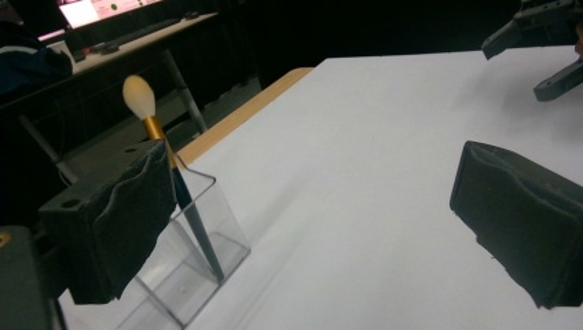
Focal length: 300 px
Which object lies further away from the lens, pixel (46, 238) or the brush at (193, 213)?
brush at (193, 213)
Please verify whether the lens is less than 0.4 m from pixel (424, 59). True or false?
false
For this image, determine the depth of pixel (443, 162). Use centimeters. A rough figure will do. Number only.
31
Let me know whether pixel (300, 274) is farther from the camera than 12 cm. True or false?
true
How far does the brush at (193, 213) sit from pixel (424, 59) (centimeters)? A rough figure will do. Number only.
50
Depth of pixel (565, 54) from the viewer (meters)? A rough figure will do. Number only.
0.43
